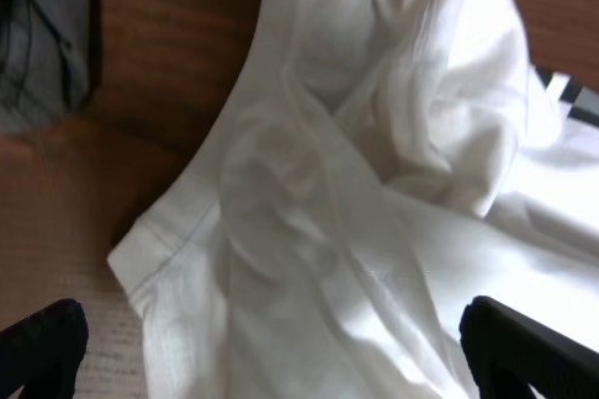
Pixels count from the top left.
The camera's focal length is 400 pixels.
Q1. What about the grey garment at pixel (3, 79), within 0.3 m of the jaw tips?
A. No
B. Yes
A1. B.

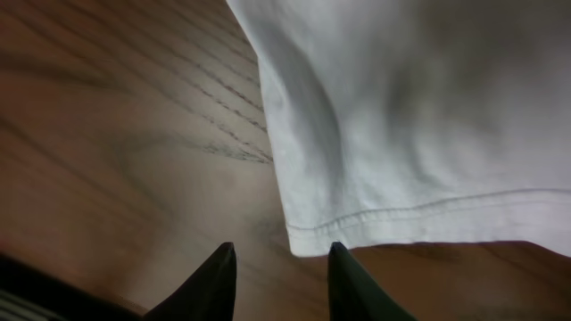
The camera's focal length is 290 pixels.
Q2. What about the white cloth at pixel (417, 86), within 0.06 m of the jaw tips?
A. No
B. Yes
A2. A.

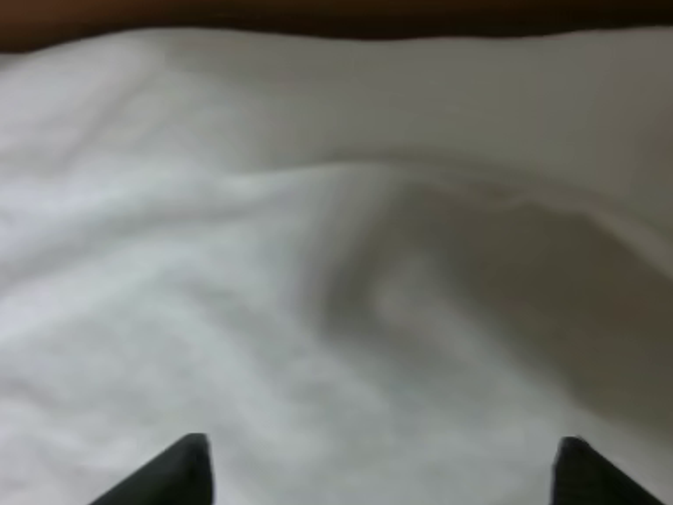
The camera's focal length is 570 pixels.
Q3. What about the white fabric at pixel (226, 234), within 0.1 m of the jaw tips?
A. Yes
B. No
A3. A.

